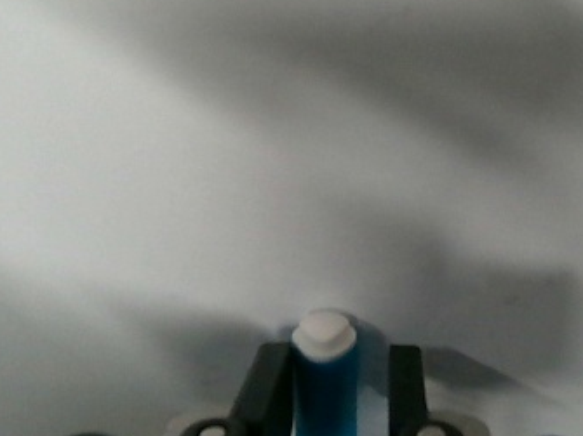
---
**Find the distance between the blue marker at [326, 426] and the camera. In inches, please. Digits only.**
6.9

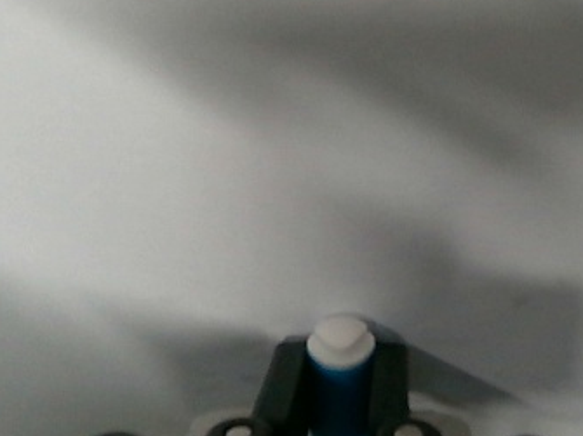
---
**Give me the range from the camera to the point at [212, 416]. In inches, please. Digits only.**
7.0

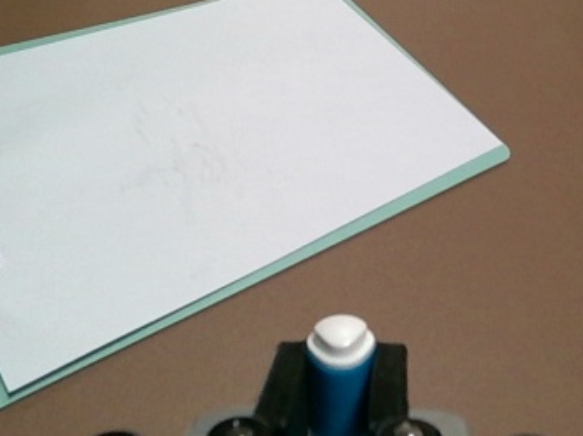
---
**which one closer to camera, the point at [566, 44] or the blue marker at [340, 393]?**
blue marker at [340, 393]

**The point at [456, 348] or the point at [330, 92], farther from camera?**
point at [330, 92]

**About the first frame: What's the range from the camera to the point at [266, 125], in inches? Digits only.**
6.1

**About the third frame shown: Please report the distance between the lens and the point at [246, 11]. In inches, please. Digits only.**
18.8

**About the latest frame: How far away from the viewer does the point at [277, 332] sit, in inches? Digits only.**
12.7

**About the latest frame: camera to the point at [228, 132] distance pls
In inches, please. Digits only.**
15.7

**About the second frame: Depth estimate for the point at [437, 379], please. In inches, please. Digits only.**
6.4

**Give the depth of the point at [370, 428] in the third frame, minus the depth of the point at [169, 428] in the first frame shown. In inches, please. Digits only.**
-2.4

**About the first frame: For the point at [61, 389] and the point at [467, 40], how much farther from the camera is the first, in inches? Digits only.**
2.5

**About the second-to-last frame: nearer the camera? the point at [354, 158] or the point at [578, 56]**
point at [578, 56]

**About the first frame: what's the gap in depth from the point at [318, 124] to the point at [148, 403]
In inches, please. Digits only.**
1.7

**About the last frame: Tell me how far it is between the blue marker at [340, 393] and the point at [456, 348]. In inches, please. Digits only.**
7.4

